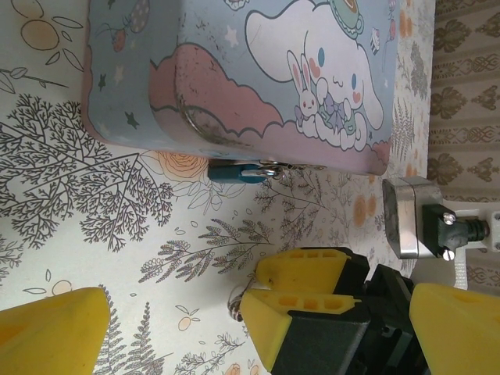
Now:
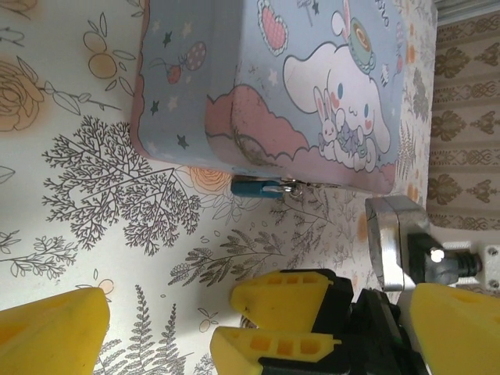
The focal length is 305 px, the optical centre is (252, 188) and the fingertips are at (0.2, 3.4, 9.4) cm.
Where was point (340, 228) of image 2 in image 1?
[334, 213]
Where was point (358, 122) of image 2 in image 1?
[344, 94]
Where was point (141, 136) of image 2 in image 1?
[91, 116]
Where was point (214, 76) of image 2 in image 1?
[157, 36]
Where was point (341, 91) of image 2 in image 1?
[322, 58]
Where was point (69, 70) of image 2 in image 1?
out of view
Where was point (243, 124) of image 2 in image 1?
[191, 93]
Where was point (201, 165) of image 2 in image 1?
[166, 148]
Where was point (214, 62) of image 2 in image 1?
[156, 18]
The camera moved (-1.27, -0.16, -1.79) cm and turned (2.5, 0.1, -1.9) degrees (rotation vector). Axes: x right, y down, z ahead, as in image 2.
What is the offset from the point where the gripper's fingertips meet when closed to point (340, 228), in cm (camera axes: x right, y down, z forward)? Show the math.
Same point in image 1: (334, 213)
Lens distortion: small
Corrected for the turn = (334, 213) rotated by (-2.5, -0.1, 1.9) degrees = (333, 229)
Parallax in x = 333 - 340 = -7 px, too small to triangulate
Estimated depth ~ 33.2 cm
Right of the camera = (x - centre x) * depth / focal length = (340 - 252) * 33.2 / 305 = 9.6 cm
Down from the camera = (y - centre y) * depth / focal length = (228 - 188) * 33.2 / 305 = 4.4 cm
Offset = (right, down, depth) - fingertips = (9.6, 4.4, 33.2) - (0.2, 3.4, 9.4) = (9.4, 1.0, 23.8) cm
Would the fingertips close on that exact spot? no
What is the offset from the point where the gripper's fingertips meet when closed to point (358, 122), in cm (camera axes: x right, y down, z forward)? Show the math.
Same point in image 1: (344, 94)
Lens distortion: small
Corrected for the turn = (344, 94) rotated by (-2.5, -0.1, 1.9) degrees = (345, 111)
Parallax in x = 345 - 358 = -13 px
Pixels from centre = 345 - 252 = 93 px
Depth = (focal length * move right - pixels from centre * move ahead) / parallax = (305 * (-1.27) - 93 * (-1.79)) / (-13) = (-387.35 - (-166.47)) / (-13) = -220.88 / (-13) = 17.0 cm
Right of the camera = (x - centre x) * depth / focal length = (358 - 252) * 17.0 / 305 = 5.9 cm
Down from the camera = (y - centre y) * depth / focal length = (122 - 188) * 17.0 / 305 = -3.7 cm
Offset = (right, down, depth) - fingertips = (5.9, -3.7, 17.0) - (0.2, 3.4, 9.4) = (5.7, -7.1, 7.6) cm
Would the fingertips close on that exact spot? no
